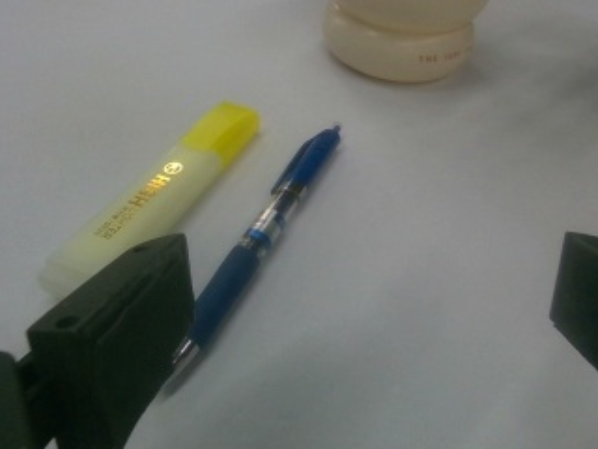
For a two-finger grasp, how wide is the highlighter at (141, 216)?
2.3 cm
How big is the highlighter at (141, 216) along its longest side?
12.0 cm
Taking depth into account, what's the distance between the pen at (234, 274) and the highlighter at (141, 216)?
4.3 cm
